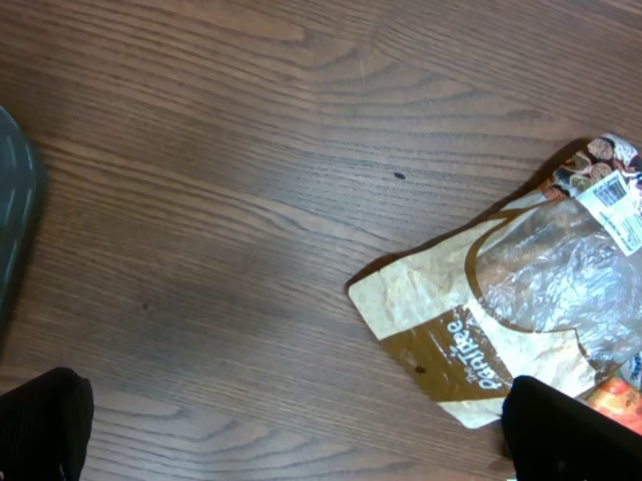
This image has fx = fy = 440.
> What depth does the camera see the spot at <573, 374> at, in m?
0.287 m
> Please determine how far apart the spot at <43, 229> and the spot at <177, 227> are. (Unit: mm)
91 mm
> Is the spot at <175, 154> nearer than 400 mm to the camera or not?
yep
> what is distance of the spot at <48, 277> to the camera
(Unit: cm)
29.0 cm
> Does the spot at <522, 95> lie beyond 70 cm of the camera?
nope
